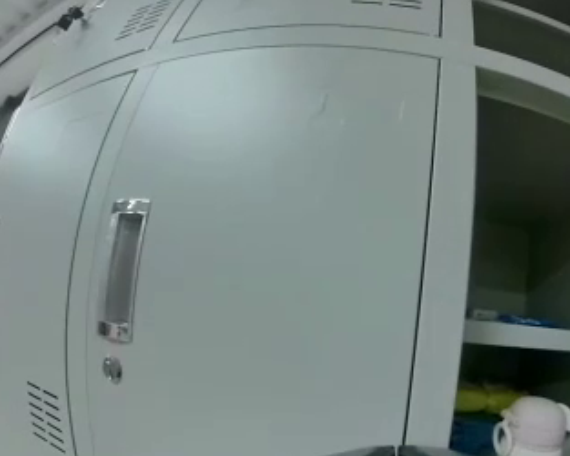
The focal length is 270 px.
Estimate the distance that separates the point at (388, 64) and the cup at (534, 435). Report lengths in m.

Roughly 0.347 m.

Camera-to-cup at (534, 435) range? Report lengths in m.

0.123 m.

Which is closer to where the photo was taken from, the point at (410, 367) or the closed locker door at (261, 278)?

That would be the point at (410, 367).

Less than 0.5 m between the lens and the point at (388, 64)?

Yes

Need depth of the point at (427, 174) from the camera. Report lengths in m.

0.170 m, roughly.

Depth reading at the point at (374, 93)? Report lengths in m.

About 0.201 m.

